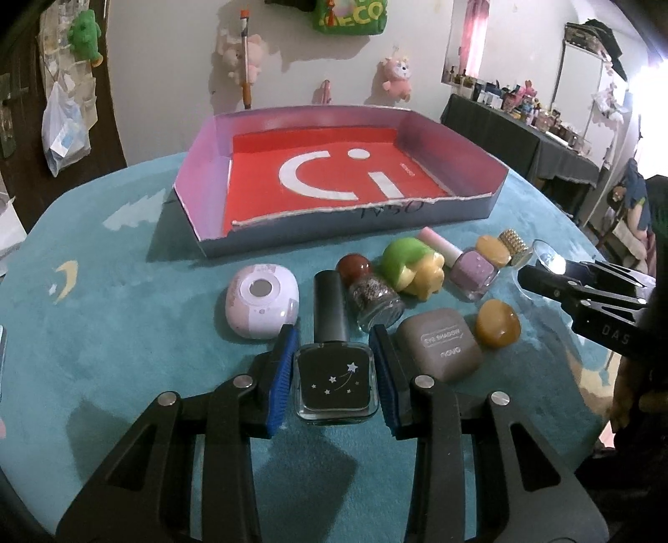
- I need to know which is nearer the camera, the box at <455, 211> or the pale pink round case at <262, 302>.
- The pale pink round case
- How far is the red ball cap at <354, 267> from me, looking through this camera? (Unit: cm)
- About 16.9 cm
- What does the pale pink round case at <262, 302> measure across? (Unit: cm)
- About 4.6 cm
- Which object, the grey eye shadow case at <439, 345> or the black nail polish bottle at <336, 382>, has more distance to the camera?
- The grey eye shadow case
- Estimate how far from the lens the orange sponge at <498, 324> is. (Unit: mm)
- About 148 mm
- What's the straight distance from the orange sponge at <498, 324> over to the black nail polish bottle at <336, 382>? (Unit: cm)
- About 12.3 cm
